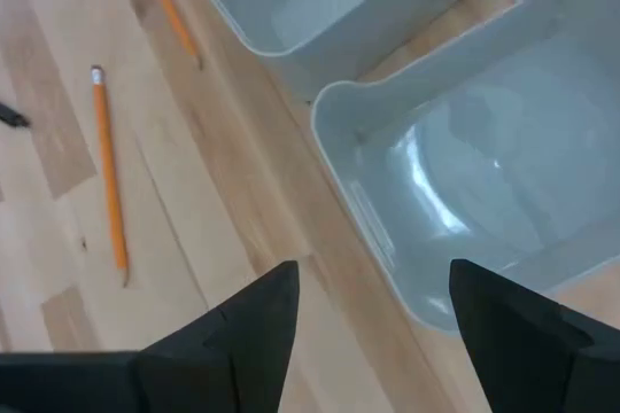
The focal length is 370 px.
**Question:** How deep is the orange pencil at [99, 80] relative to the fingertips, in the gripper's pointing direction?
Options: 5 inches | 9 inches | 3 inches
**Answer:** 9 inches

**Question:** Tell me if the orange pencil at [99, 80] is further right than the fingers.
Options: No | Yes
**Answer:** No

**Question:** Homework: given the wrist camera view, must the robot's hand move up or down to point directly at the orange pencil at [99, 80]?
Options: down | up
**Answer:** up

